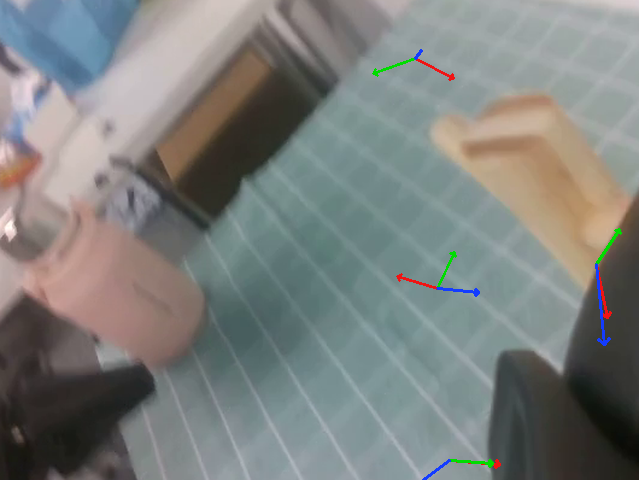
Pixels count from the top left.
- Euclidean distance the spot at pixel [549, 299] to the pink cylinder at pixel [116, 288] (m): 0.428
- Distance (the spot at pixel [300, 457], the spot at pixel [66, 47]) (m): 1.202
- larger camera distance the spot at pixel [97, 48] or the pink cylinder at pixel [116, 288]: spot at pixel [97, 48]
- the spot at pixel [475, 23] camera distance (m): 0.834
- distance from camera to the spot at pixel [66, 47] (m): 1.523
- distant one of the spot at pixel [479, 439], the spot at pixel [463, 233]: spot at pixel [463, 233]
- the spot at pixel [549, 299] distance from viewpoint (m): 0.542
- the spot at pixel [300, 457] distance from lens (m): 0.601
